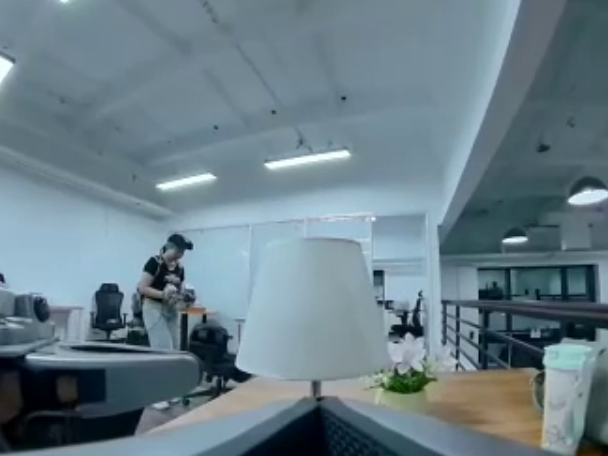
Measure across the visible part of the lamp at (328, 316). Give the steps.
True size: about 16.7 cm
Endpoints: (246, 321), (381, 313)
Size in the image = sqrt((381 - 246)^2 + (321 - 313)^2) = 135 px
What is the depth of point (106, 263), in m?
4.425
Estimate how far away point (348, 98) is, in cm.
341.4
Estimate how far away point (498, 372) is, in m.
0.853
